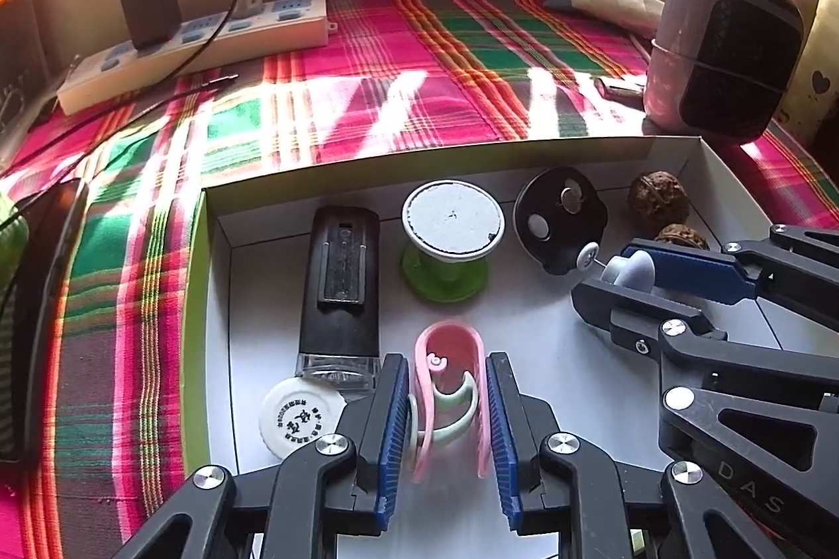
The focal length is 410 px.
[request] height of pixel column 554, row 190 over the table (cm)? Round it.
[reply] About 3 cm.
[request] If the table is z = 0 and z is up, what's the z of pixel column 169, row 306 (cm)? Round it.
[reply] About 0 cm.
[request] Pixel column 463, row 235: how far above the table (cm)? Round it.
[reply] About 3 cm.
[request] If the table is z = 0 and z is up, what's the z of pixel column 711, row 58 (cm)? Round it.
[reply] About 7 cm.
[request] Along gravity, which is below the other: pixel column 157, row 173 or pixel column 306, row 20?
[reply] Pixel column 157, row 173.
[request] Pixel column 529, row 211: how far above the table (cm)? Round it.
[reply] About 2 cm.
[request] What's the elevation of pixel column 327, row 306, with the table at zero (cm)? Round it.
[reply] About 2 cm.
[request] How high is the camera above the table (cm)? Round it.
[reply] About 13 cm.
